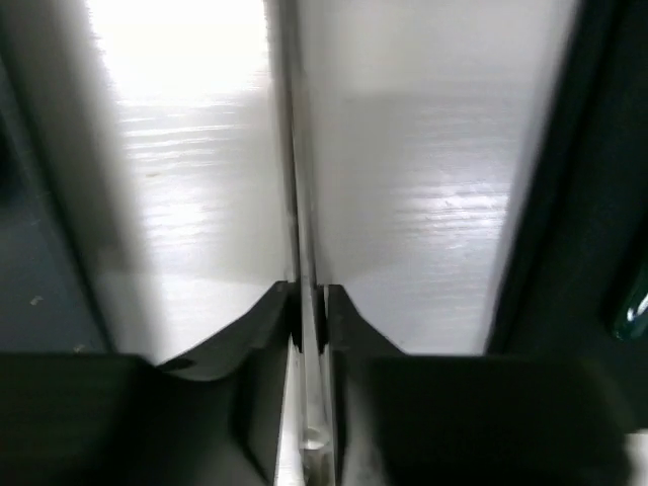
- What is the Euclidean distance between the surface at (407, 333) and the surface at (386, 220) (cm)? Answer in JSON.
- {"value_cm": 6}
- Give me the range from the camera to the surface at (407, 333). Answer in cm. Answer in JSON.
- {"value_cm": 17}
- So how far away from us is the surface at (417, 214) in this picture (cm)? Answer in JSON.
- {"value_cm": 14}
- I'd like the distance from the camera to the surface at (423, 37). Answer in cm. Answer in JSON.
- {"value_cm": 11}
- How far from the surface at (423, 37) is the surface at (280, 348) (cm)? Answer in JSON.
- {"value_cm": 10}
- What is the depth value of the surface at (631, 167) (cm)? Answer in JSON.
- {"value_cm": 13}
